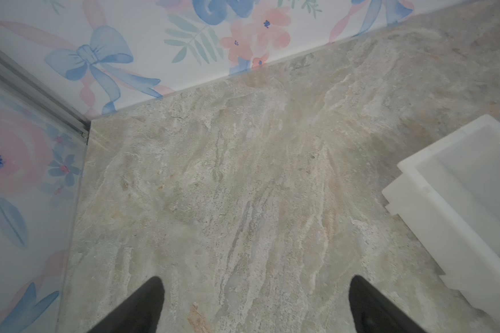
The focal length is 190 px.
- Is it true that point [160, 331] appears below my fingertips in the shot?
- Yes.
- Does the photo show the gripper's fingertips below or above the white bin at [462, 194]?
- Below.
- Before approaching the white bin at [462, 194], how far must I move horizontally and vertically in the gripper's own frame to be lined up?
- Right by 26.8 cm and down by 5.0 cm.
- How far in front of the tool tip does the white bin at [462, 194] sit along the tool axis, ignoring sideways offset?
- 14.9 cm.
